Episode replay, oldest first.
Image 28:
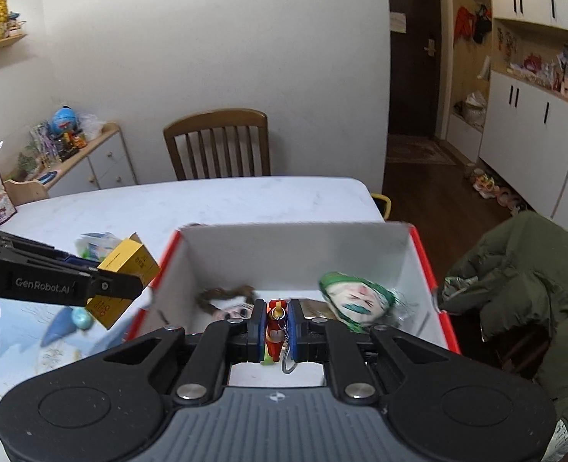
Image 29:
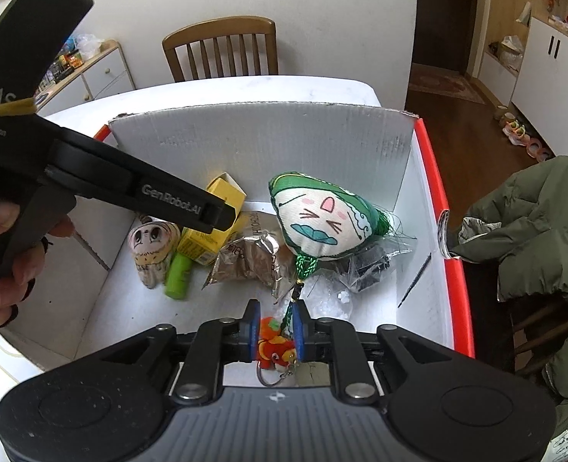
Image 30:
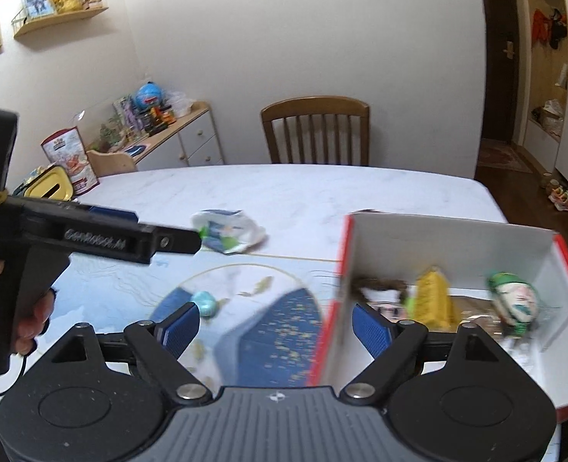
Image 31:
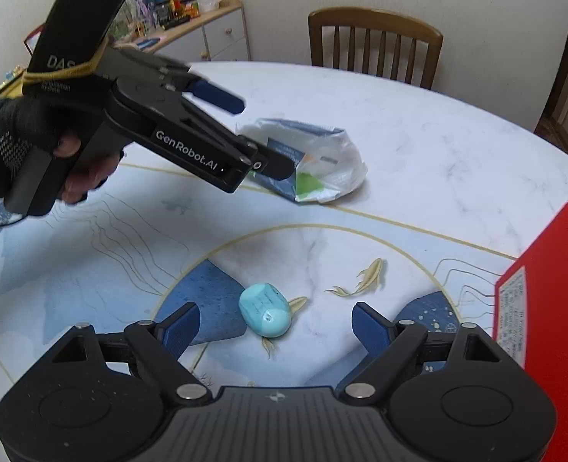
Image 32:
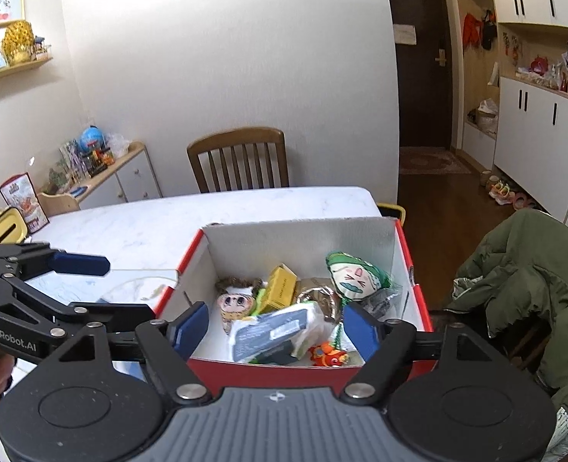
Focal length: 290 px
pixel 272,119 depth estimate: 1271 millimeters.
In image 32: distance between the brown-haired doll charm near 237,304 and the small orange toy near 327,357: 141 millimeters.
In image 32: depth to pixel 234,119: 1278 millimeters.
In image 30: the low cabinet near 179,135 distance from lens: 1072 millimeters.
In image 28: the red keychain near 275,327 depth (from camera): 122 millimeters.
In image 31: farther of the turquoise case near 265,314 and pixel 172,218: Pixel 172,218.
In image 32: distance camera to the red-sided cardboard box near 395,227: 366 millimeters.
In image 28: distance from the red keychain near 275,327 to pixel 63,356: 384 millimeters.
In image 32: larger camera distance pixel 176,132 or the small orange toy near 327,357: Pixel 176,132.
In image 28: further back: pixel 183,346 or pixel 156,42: Pixel 156,42.
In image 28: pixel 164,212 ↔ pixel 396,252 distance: 458 millimeters.
